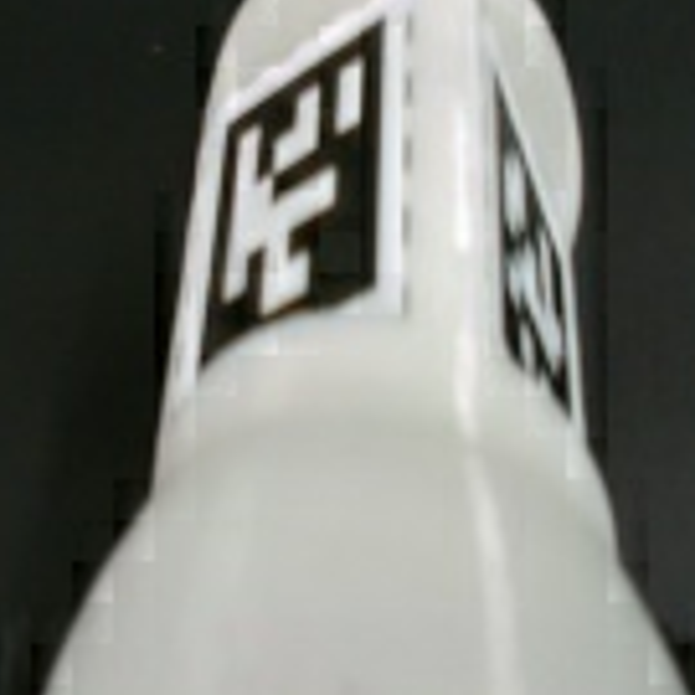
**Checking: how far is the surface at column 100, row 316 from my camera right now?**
129 millimeters.

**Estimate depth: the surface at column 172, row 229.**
134 millimeters.

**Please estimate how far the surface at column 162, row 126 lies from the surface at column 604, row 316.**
76 millimeters.

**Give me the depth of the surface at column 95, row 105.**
139 millimeters.

